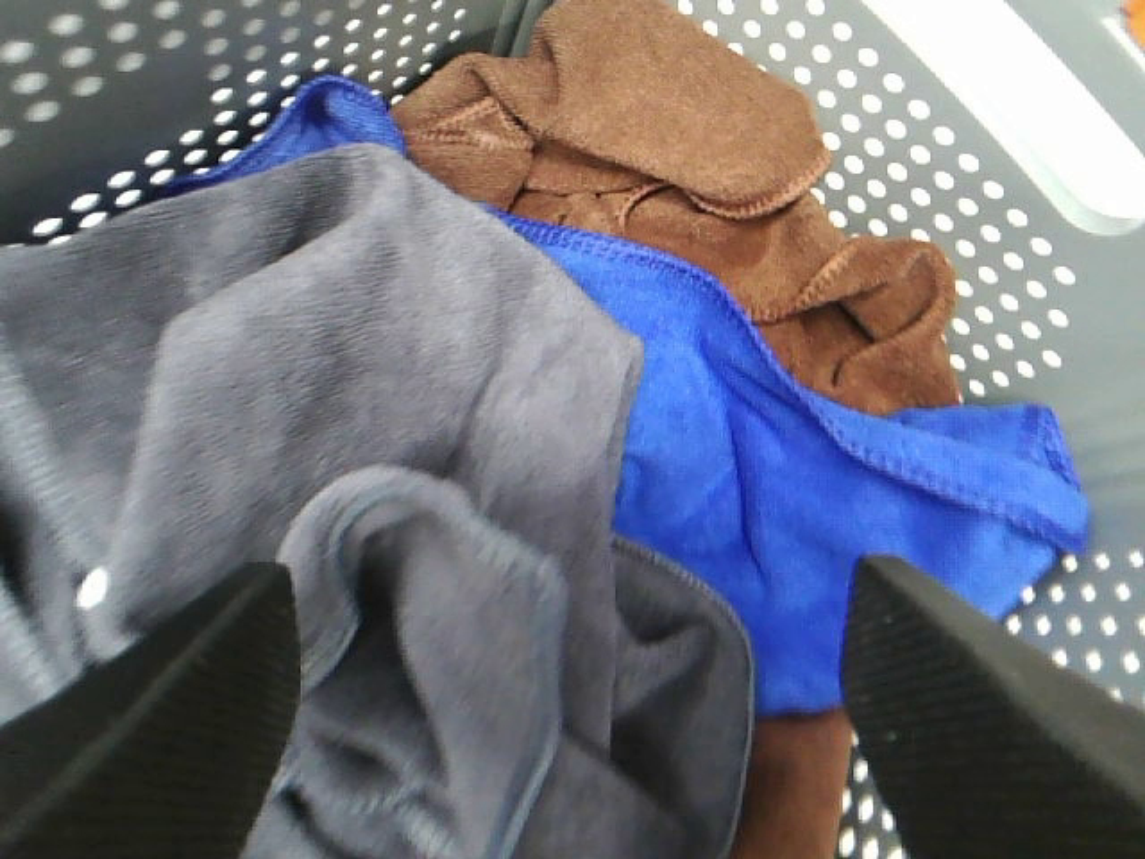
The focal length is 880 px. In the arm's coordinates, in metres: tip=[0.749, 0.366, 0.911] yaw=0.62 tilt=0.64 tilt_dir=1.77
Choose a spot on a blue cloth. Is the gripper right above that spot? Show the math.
Blue cloth: pixel (770, 485)
Where the gripper would land: (482, 610)
Gap right in the picture ≈ 0.105 m
Gap up in the picture ≈ 0.035 m
Picture right, in the arm's axes = (cos(yaw), sin(yaw)) = (cos(0.62), sin(0.62)) = (0.814, 0.581)
Picture up, in the arm's axes = (-sin(yaw), cos(yaw)) = (-0.581, 0.814)
Move = gap right × picture right + gap up × picture up = 0.105 × (0.814, 0.581) + 0.035 × (-0.581, 0.814) = (0.065, 0.089) m
Goal = tip + move = (0.749, 0.366) + (0.065, 0.089) = (0.814, 0.455) m
Length of the move = √(0.065² + 0.089²) = 0.110 m
Lined up (within 0.02 m)? 0.110 ≥ 0.02, so no
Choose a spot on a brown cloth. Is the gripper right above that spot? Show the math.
Brown cloth: pixel (680, 161)
Where the gripper would land: (482, 610)
Gap right in the picture ≈ 0.072 m
Gap up in the picture ≈ 0.133 m
Picture right, in the arm's axes = (cos(yaw), sin(yaw)) = (cos(0.62), sin(0.62)) = (0.814, 0.581)
Picture up, in the arm's axes = (-sin(yaw), cos(yaw)) = (-0.581, 0.814)
Move = gap right × picture right + gap up × picture up = 0.072 × (0.814, 0.581) + 0.133 × (-0.581, 0.814) = (-0.019, 0.150) m
Goal = tip + move = (0.749, 0.366) + (-0.019, 0.150) = (0.730, 0.516) m
Length of the move = √((-0.019)² + 0.150²) = 0.151 m
Lined up (within 0.02 m)? 0.151 ≥ 0.02, so no
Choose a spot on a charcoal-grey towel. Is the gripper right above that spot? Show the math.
Charcoal-grey towel: pixel (360, 396)
Where the gripper would land: (482, 610)
Gap right in the picture ≈ -0.022 m
Gap up in the picture ≈ 0.049 m
Picture right, in the arm's axes = (cos(yaw), sin(yaw)) = (cos(0.62), sin(0.62)) = (0.814, 0.581)
Picture up, in the arm's axes = (-sin(yaw), cos(yaw)) = (-0.581, 0.814)
Move = gap right × picture right + gap up × picture up = -0.022 × (0.814, 0.581) + 0.049 × (-0.581, 0.814) = (-0.046, 0.027) m
Goal = tip + move = (0.749, 0.366) + (-0.046, 0.027) = (0.703, 0.393) m
Length of the move = √((-0.046)² + 0.027²) = 0.053 m
Lined up (within 0.02 m)? 0.053 ≥ 0.02, so no
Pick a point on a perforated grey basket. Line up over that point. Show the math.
Perforated grey basket: pixel (1002, 269)
Where the gripper would land: (482, 610)
Gap right in the picture ≈ 0.163 m
Gap up in the picture ≈ 0.099 m
Picture right, in the arm's axes = (cos(yaw), sin(yaw)) = (cos(0.62), sin(0.62)) = (0.814, 0.581)
Picture up, in the arm's axes = (-sin(yaw), cos(yaw)) = (-0.581, 0.814)
Move = gap right × picture right + gap up × picture up = 0.163 × (0.814, 0.581) + 0.099 × (-0.581, 0.814) = (0.075, 0.175) m
Goal = tip + move = (0.749, 0.366) + (0.075, 0.175) = (0.824, 0.541) m
Length of the move = √(0.075² + 0.175²) = 0.190 m
Lined up before moving (within 0.02 m)? 0.190 ≥ 0.02, so no
